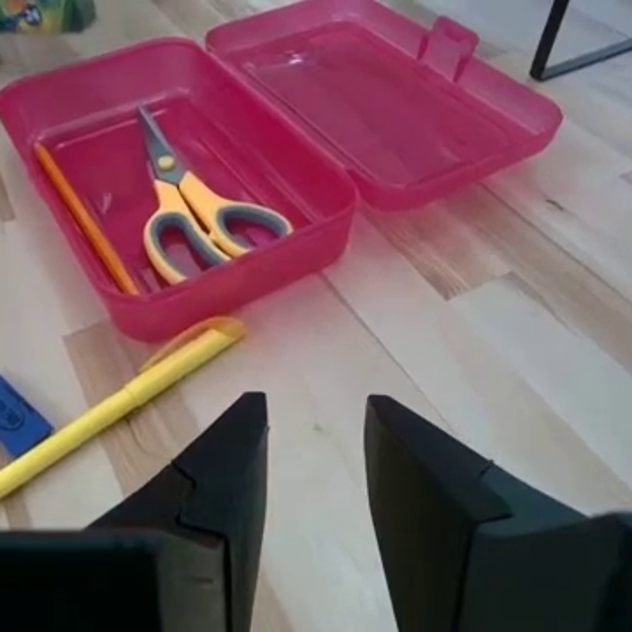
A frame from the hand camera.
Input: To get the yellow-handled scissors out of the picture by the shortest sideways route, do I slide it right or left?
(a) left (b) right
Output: (a)
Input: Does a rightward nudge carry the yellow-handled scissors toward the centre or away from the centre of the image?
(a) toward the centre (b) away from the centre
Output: (a)
